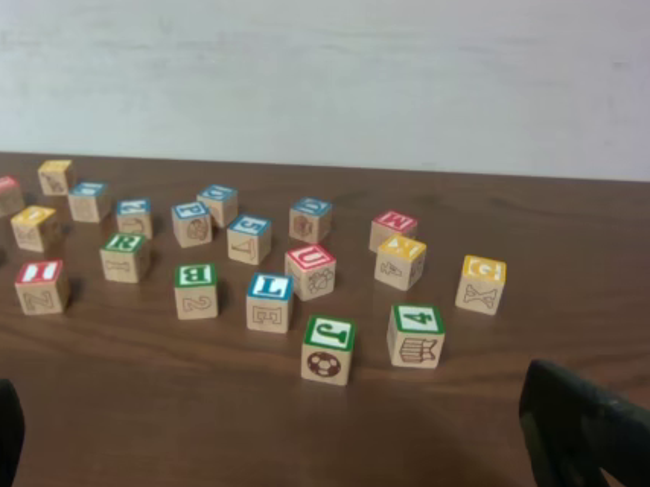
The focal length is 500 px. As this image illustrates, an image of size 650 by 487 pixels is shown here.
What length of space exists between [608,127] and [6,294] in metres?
0.642

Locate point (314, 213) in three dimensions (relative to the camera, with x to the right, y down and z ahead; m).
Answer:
(-0.011, -0.027, 0.451)

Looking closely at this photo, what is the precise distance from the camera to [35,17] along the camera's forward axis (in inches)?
21.08

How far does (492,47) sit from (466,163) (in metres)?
0.133

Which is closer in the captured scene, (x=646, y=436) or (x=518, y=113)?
(x=646, y=436)

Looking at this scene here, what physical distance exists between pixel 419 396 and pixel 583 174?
0.431 metres

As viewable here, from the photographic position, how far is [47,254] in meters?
0.421

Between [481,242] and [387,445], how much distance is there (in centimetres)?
25.5

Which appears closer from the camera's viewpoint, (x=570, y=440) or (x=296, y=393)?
(x=570, y=440)

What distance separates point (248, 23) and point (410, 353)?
404mm

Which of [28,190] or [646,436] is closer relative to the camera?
[646,436]

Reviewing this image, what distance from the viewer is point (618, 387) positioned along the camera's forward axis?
342 millimetres

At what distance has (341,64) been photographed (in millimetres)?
562

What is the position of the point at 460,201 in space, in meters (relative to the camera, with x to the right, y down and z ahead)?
(0.144, -0.046, 0.557)

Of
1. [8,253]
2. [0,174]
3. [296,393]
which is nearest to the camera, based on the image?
[296,393]

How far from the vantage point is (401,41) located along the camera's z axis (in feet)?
1.806

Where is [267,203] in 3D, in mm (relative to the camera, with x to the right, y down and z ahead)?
(-63, -44, 529)

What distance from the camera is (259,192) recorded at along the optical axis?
550 mm

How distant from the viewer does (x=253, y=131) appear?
603 millimetres

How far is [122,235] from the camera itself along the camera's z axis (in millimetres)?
399

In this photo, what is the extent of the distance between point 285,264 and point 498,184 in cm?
31.9

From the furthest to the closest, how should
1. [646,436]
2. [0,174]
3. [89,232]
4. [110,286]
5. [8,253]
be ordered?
1. [0,174]
2. [89,232]
3. [8,253]
4. [110,286]
5. [646,436]

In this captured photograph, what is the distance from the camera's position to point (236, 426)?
11.36 inches
